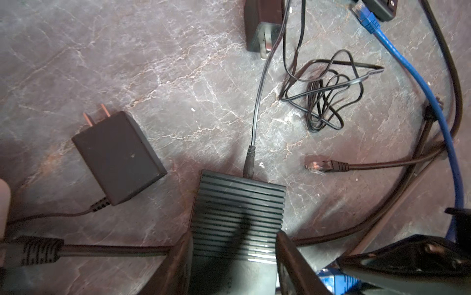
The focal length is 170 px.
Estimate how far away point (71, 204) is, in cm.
11.9
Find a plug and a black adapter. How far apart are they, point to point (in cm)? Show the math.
Plug: pixel (262, 11), depth ≈ 14.6 cm
Black adapter: pixel (125, 165), depth ≈ 10.8 cm
Offset in the image plane ≈ 15.6 cm
Depth offset = 14.6 - 10.8 = 3.8 cm
Total distance = sqrt(offset in the image plane^2 + depth offset^2) = sqrt(15.6^2 + 3.8^2) = 16.1 cm
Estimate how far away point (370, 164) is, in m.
0.188
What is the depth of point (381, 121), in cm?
20.8
